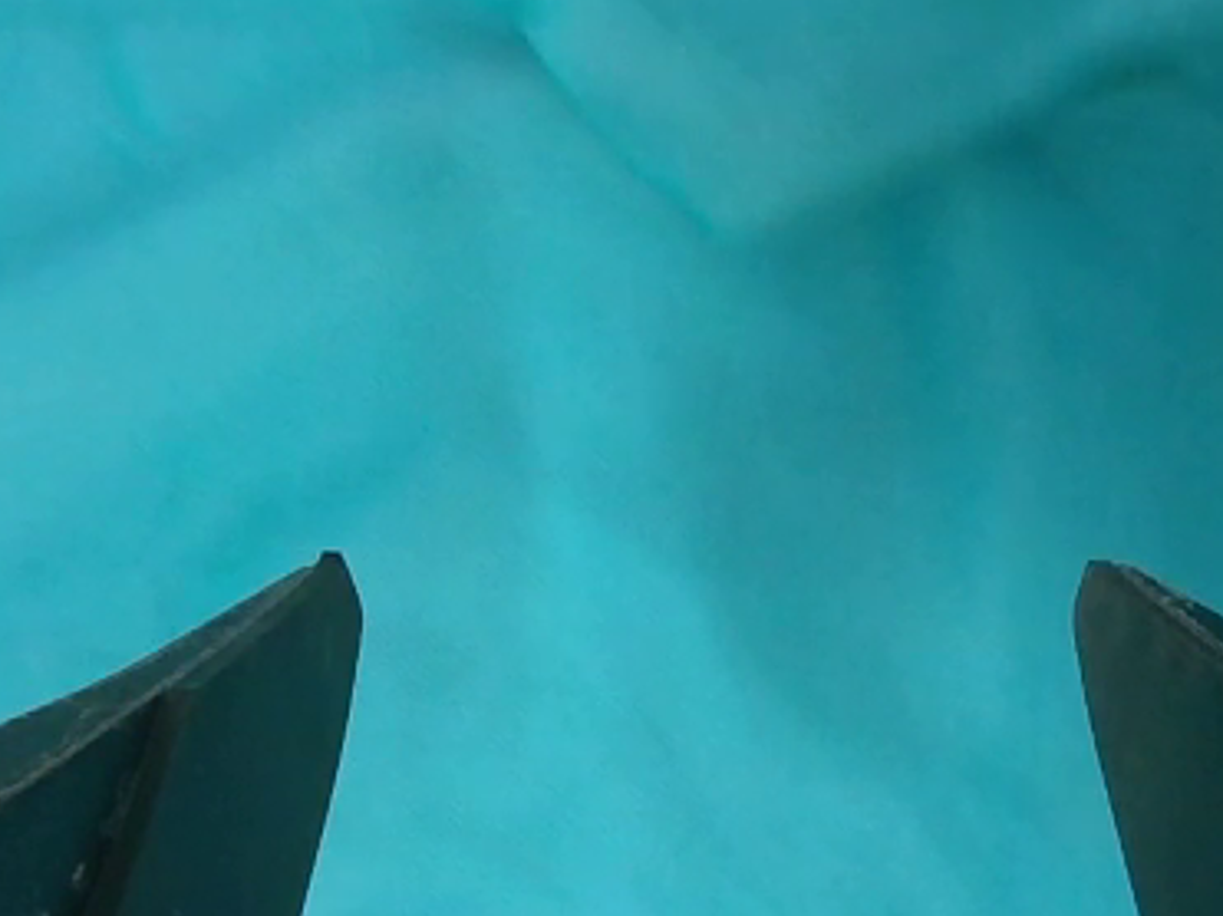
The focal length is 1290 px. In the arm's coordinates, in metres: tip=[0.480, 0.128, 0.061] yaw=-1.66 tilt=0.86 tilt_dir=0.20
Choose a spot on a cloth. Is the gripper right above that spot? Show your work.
Cloth: at (1194, 136)
Where the gripper would land: (808, 544)
Offset right in the image: about 0.052 m
Offset up in the image: about 0.057 m
Image right, in the arm's axes = (cos(yaw), sin(yaw)) = (cos(-1.66), sin(-1.66)) = (-0.089, -0.996)
Image up, in the arm's axes = (-sin(yaw), cos(yaw)) = (0.996, -0.089)
Move = offset right * image right + offset up * image up = 0.052 * (-0.089, -0.996) + 0.057 * (0.996, -0.089) = (0.052, -0.057) m
New position = tip + move = (0.480, 0.128) + (0.052, -0.057) = (0.532, 0.071) m
Length of the move = sqrt(0.052^2 + (-0.057)^2) = 0.077 m
Lined up (within 0.02 m)? 0.077 >= 0.02, so no
